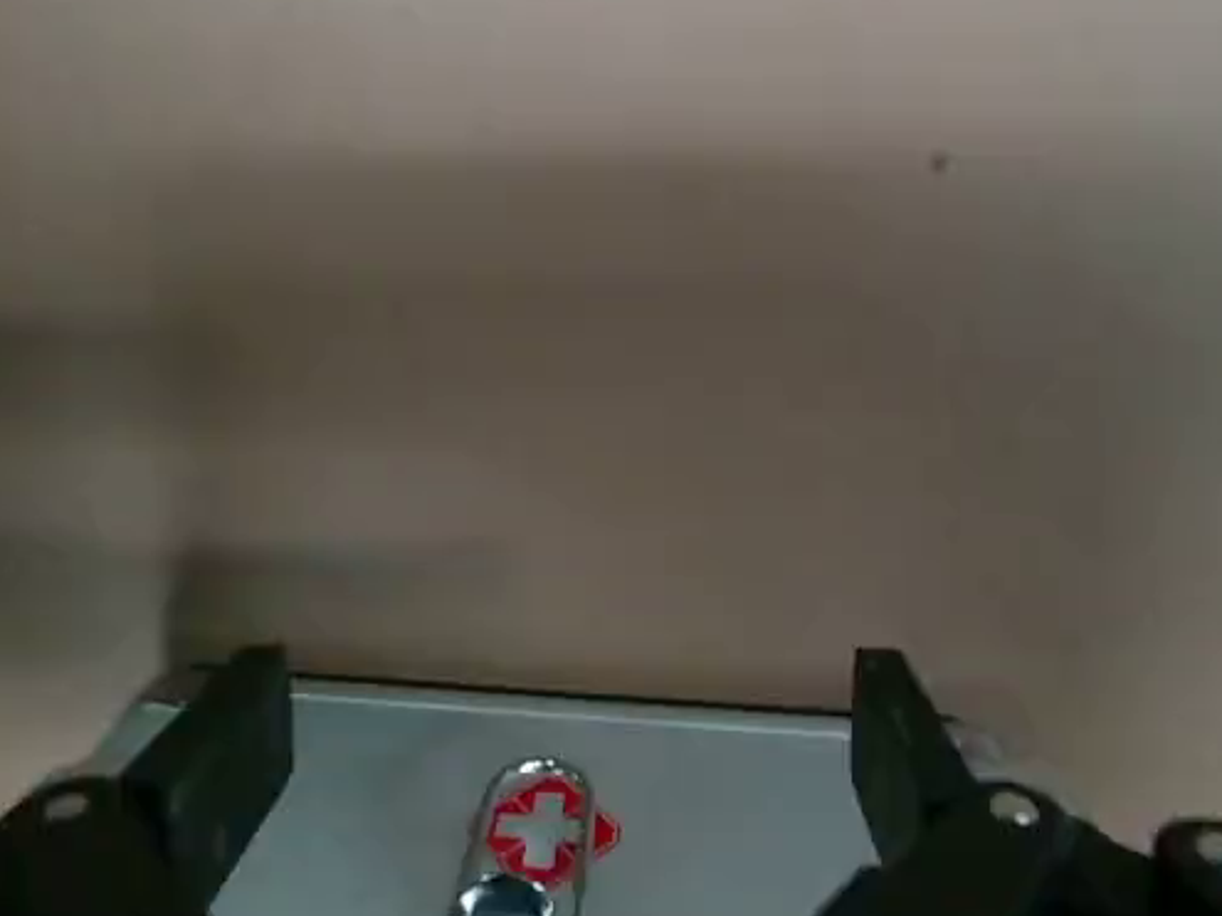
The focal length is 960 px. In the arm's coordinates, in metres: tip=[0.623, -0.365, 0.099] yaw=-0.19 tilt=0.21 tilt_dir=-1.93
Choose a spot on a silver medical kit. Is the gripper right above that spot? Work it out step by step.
Silver medical kit: pixel (677, 808)
Going straight down, the gripper lands at: (617, 419)
Offset right in the image ≈ 0.017 m
Offset up in the image ≈ -0.085 m
Image right, in the arm's axes = (cos(yaw), sin(yaw)) = (cos(-0.19), sin(-0.19)) = (0.982, -0.189)
Image up, in the arm's axes = (-sin(yaw), cos(yaw)) = (0.189, 0.982)
Move = offset right · image right + offset up · image up = 0.017 · (0.982, -0.189) + (-0.085) · (0.189, 0.982) = (0.001, -0.087) m
Target = tip + move = (0.623, -0.365) + (0.001, -0.087) = (0.624, -0.452) m
Distance to move = √(0.001² + (-0.087)²) = 0.087 m
Lined up (within 0.02 m)? 0.087 ≥ 0.02, so no
